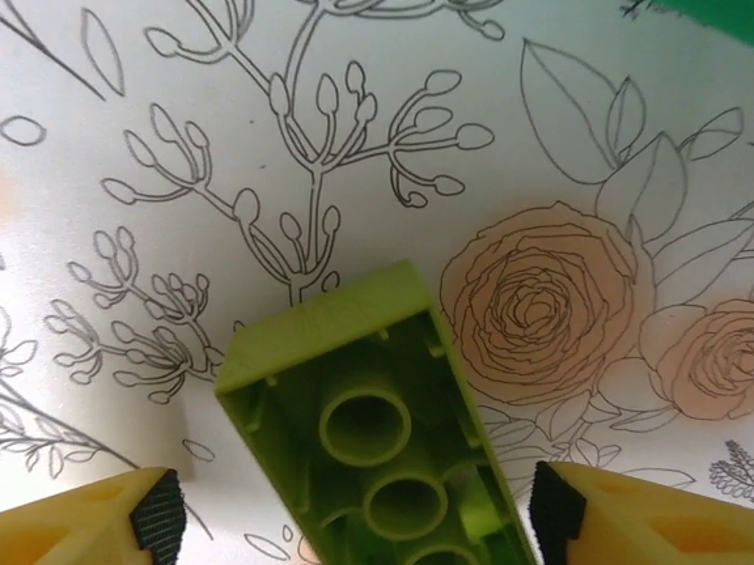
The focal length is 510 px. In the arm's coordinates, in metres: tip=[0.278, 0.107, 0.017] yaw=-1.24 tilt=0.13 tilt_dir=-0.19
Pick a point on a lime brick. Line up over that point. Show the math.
Lime brick: pixel (373, 438)
Going straight down, the gripper lands at: (357, 488)
Error right in the image ≈ 0.002 m
Error up in the image ≈ 0.018 m
Image right, in the arm's axes = (cos(yaw), sin(yaw)) = (cos(-1.24), sin(-1.24)) = (0.325, -0.946)
Image up, in the arm's axes = (-sin(yaw), cos(yaw)) = (0.946, 0.325)
Move = error right * image right + error up * image up = 0.002 * (0.325, -0.946) + 0.018 * (0.946, 0.325) = (0.018, 0.004) m
Goal = tip + move = (0.278, 0.107) + (0.018, 0.004) = (0.296, 0.111) m
Length of the move = sqrt(0.018^2 + 0.004^2) = 0.018 m
Lined up to begin with (within 0.02 m)? 0.018 < 0.02, so yes
